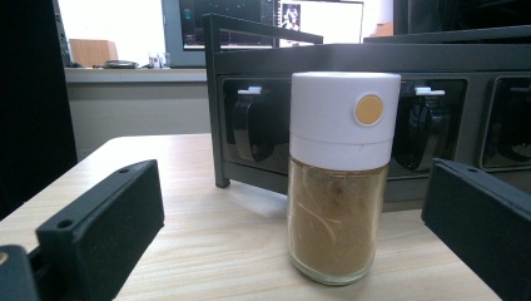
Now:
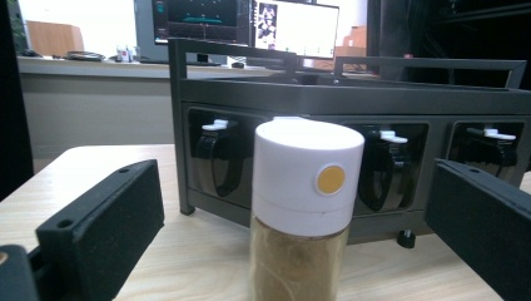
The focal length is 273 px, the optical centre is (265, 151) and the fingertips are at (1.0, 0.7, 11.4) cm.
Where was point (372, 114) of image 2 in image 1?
[405, 71]
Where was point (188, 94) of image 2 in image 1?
[222, 67]
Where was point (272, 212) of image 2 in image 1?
[310, 149]
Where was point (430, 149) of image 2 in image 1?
[469, 107]
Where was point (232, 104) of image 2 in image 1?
[265, 71]
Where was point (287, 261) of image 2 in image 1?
[327, 199]
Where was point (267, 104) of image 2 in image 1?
[299, 67]
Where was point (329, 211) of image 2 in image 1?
[369, 143]
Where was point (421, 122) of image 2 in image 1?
[459, 78]
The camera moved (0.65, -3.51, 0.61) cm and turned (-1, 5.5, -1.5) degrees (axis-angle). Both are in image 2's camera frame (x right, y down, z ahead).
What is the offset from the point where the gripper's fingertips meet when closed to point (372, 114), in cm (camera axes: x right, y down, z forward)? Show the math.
In image 1: (405, 71)
Lens distortion: small
Corrected for the turn = (405, 71) rotated by (1, -5.5, 1.5) degrees = (376, 73)
Disparity in y = 73 - 114 = -41 px
Pixels from centre = 73 - 151 = -78 px
Depth = (focal length * move down - pixels from centre * move ahead) / disparity = (273 * (-3.51) - (-78) * 0.61) / (-41) = (-958.23 - (-47.58)) / (-41) = -910.65 / (-41) = 22.2 cm
Right of the camera = (x - centre x) * depth / focal length = (372 - 265) * 22.2 / 273 = 8.7 cm
Down from the camera = (y - centre y) * depth / focal length = (114 - 151) * 22.2 / 273 = -3.0 cm
From the fingertips = (right, down, depth) - fingertips = (8.7, -3.0, 22.2) - (1.0, 0.7, 11.4) = (7.7, -3.7, 10.8) cm
Between the fingers? no
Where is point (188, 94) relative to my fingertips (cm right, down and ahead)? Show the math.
In image 1: (222, 67)
Lens distortion: small
Corrected for the turn = (222, 67) rotated by (1, -5.5, 1.5) degrees = (197, 59)
Disparity in y = 59 - 94 = -35 px
Pixels from centre = 59 - 151 = -92 px
Depth = (focal length * move down - pixels from centre * move ahead) / disparity = (273 * (-3.51) - (-92) * 0.61) / (-35) = (-958.23 - (-56.12)) / (-35) = -902.11 / (-35) = 25.8 cm
Right of the camera = (x - centre x) * depth / focal length = (188 - 265) * 25.8 / 273 = -7.3 cm
Down from the camera = (y - centre y) * depth / focal length = (94 - 151) * 25.8 / 273 = -5.4 cm
From the fingertips = (right, down, depth) - fingertips = (-7.3, -5.4, 25.8) - (1.0, 0.7, 11.4) = (-8.3, -6.1, 14.4) cm
Between the fingers? no
